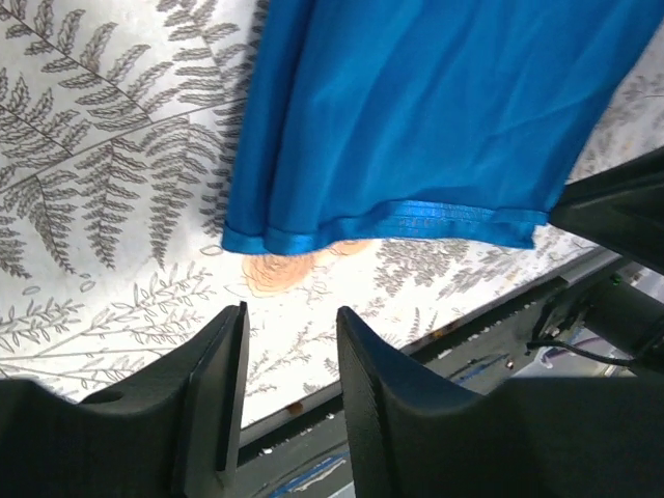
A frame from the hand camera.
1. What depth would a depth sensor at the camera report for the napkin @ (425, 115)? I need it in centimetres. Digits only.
19.4
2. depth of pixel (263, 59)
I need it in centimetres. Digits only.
13.5
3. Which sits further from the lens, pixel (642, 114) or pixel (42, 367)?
pixel (642, 114)
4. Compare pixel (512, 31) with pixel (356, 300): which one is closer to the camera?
pixel (512, 31)
